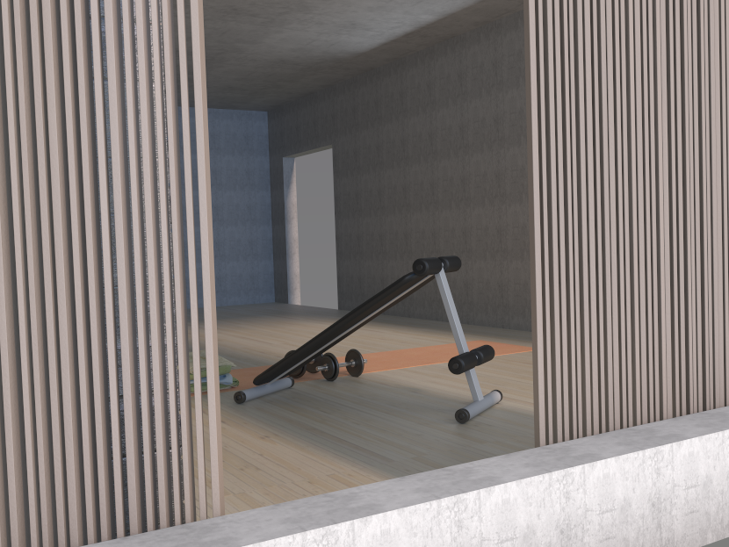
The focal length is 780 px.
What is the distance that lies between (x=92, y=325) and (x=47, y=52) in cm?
53

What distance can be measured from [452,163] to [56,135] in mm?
6363

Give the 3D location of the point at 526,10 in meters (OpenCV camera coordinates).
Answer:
(0.44, -0.72, 2.14)

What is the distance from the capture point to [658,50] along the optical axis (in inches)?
93.5

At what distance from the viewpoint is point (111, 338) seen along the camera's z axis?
5.07 ft

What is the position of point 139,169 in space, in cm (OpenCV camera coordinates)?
(-47, -21, 160)

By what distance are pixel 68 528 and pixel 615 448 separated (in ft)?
4.51

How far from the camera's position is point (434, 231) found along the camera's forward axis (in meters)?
7.94

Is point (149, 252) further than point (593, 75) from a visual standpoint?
No

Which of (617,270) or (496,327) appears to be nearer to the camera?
(617,270)

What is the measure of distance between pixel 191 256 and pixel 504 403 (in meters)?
2.62

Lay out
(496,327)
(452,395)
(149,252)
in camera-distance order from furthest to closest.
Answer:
(496,327)
(452,395)
(149,252)

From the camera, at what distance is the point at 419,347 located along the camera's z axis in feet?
19.9

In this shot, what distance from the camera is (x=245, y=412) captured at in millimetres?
3897

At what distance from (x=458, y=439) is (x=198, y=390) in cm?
182

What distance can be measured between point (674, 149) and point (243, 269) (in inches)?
358

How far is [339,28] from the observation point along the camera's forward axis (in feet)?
23.1

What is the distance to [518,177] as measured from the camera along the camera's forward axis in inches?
270

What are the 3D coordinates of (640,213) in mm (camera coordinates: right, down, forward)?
(825, -178, 2351)

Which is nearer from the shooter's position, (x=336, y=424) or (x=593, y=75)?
(x=593, y=75)

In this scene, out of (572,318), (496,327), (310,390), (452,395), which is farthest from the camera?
(496,327)

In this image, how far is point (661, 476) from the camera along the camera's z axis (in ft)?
6.90

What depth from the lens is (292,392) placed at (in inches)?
173
